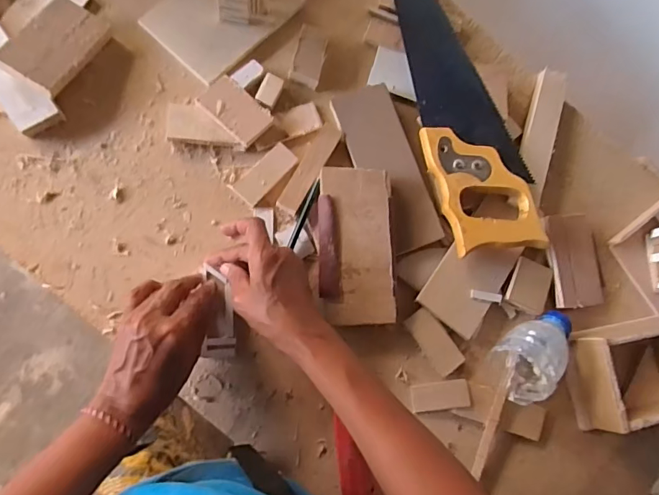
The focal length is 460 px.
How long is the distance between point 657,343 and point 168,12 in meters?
0.633

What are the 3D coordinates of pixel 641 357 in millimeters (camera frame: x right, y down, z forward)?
(337, 118, 476)

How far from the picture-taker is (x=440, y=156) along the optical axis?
465 millimetres

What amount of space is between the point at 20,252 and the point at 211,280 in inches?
6.77

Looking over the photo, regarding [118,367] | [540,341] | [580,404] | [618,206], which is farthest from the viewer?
[618,206]

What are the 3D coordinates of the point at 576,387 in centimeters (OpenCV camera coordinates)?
(26.4, 14.9, 47.4)

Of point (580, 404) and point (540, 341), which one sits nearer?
point (540, 341)

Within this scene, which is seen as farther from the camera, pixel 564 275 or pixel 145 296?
pixel 564 275

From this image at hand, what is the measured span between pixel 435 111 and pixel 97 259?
37.3cm

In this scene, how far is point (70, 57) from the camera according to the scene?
0.445 m

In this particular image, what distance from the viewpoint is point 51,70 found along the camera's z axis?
1.433 feet

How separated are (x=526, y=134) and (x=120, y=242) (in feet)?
1.461

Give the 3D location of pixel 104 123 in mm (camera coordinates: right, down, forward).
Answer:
(-221, -122, 467)

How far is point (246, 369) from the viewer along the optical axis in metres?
0.444

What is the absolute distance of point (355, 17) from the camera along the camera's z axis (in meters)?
0.525

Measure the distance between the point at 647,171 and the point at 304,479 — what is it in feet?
1.753

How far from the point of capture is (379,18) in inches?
20.64

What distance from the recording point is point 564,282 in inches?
19.02

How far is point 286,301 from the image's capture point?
14.87 inches

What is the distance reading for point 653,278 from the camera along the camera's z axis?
1.703 ft

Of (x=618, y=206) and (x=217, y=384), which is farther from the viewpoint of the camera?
(x=618, y=206)

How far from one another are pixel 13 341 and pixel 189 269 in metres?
0.993

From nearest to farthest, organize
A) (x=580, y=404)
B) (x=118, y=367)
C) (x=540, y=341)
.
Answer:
(x=118, y=367), (x=540, y=341), (x=580, y=404)
